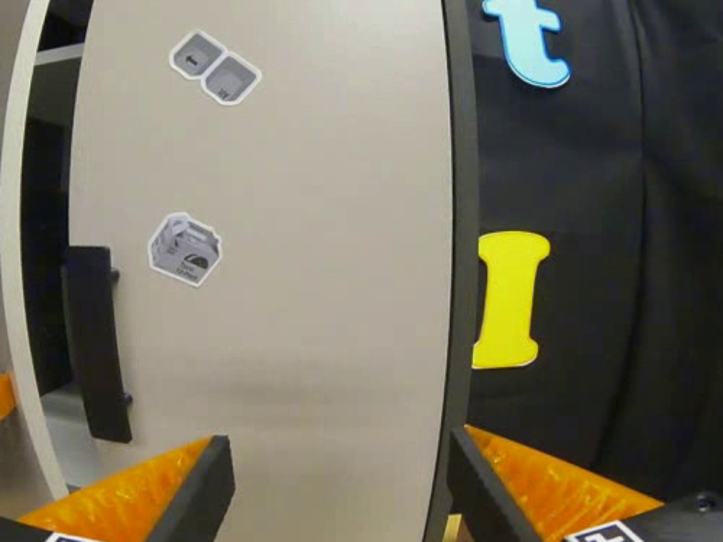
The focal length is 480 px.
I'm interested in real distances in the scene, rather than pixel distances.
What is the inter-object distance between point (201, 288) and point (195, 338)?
1.32 inches

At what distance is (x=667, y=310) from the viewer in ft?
2.876

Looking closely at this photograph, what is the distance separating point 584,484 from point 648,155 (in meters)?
1.090

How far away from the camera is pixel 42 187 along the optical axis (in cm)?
53.5

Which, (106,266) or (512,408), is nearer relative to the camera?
(106,266)

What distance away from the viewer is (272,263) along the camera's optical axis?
0.249m

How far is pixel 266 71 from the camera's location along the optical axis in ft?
0.772

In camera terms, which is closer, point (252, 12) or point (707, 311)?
point (252, 12)

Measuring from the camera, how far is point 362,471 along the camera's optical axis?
0.904 feet

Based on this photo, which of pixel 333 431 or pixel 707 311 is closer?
pixel 333 431

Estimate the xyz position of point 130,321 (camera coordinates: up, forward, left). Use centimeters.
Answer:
(-3.5, 24.1, 13.1)

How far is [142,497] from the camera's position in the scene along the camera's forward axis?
0.100 meters

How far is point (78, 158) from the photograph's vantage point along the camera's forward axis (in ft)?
0.743

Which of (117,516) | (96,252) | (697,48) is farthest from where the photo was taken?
(697,48)

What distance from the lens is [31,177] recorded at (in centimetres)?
50.4

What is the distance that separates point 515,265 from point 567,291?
0.152m

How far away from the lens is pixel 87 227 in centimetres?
23.2

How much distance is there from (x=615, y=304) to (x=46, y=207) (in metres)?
1.145

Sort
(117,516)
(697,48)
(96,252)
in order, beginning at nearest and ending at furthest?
(117,516), (96,252), (697,48)

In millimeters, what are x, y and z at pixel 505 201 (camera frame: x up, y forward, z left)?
(158, 918, -300)

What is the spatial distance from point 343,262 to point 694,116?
96.9cm

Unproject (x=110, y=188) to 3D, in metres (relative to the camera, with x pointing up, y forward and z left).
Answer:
(0.051, 0.231, 0.142)

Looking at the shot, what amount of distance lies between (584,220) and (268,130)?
895 millimetres
